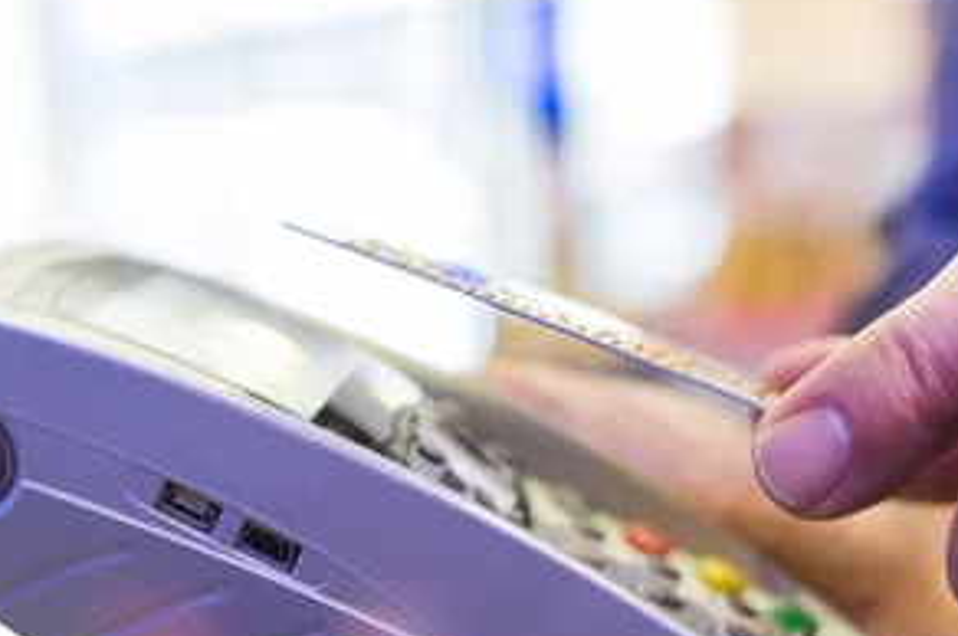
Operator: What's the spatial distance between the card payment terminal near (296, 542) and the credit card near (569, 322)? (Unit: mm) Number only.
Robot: 53
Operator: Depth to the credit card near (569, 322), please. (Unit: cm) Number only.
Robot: 32.2
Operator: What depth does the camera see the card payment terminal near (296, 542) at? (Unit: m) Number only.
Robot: 0.336
